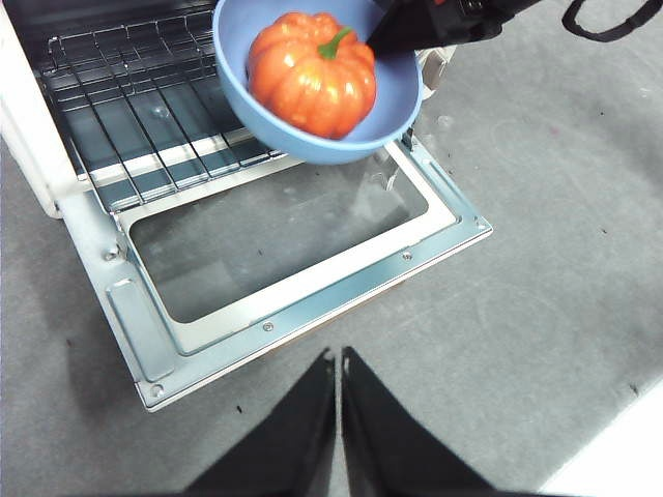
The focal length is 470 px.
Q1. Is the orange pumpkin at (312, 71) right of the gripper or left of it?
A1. left

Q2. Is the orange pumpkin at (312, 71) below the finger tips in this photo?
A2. no

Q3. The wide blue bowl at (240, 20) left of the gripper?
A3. yes

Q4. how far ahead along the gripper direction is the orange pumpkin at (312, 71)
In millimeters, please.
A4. approx. 195 mm

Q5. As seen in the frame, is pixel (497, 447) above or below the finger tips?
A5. below

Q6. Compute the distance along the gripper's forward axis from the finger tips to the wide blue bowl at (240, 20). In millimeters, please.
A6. approx. 228 mm

